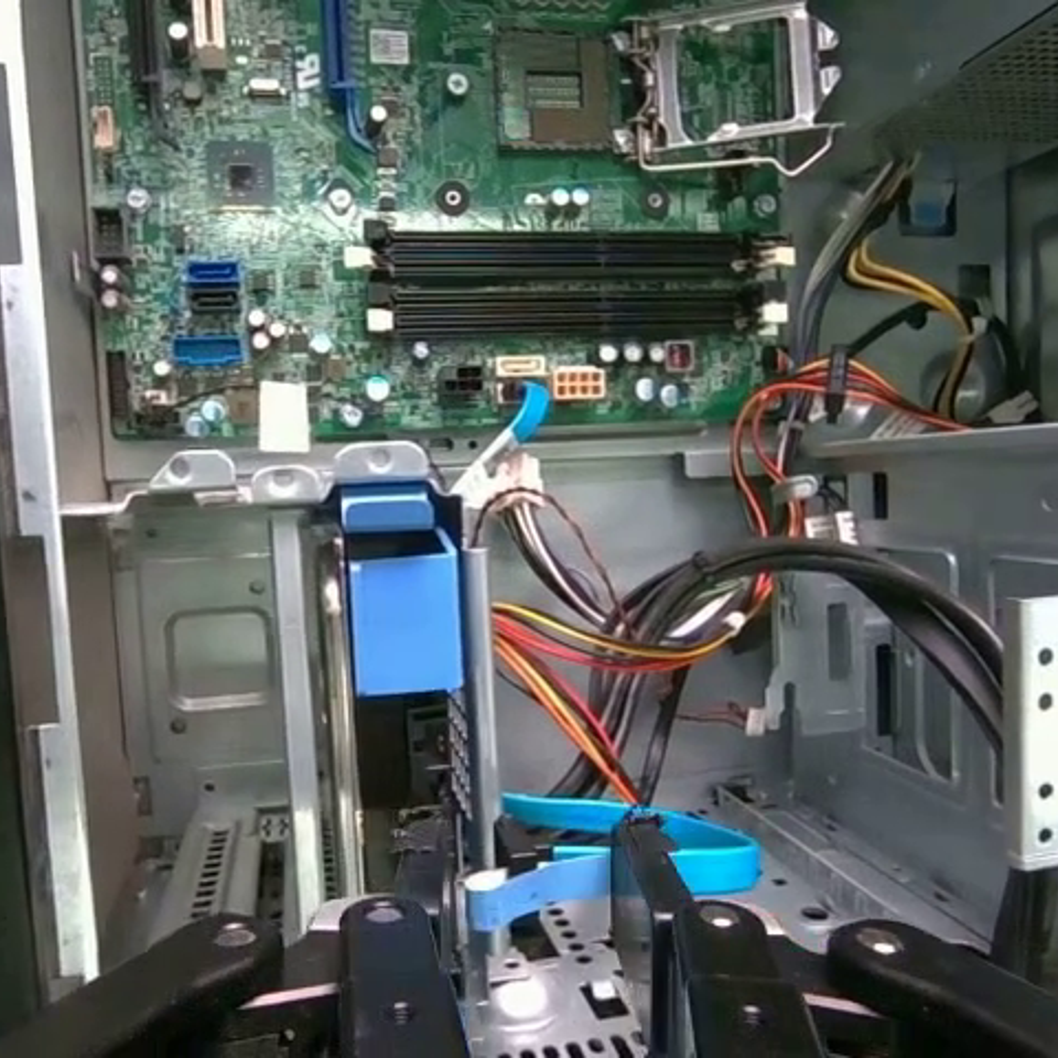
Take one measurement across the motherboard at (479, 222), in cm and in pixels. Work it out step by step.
True size ≈ 24.3 cm
Edge pixels: (91, 222), (776, 222)
Apparent size = 776 - 91 = 685 px
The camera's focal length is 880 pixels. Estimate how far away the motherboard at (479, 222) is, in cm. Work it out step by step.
Depth = focal length · true size / apparent size = 880 · 24.3 / 685 = 31.2 cm
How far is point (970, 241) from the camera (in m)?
0.355
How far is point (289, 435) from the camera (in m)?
0.246
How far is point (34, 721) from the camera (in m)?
0.146
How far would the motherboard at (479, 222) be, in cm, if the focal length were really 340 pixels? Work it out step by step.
Depth = focal length · true size / apparent size = 340 · 24.3 / 685 = 12.1 cm
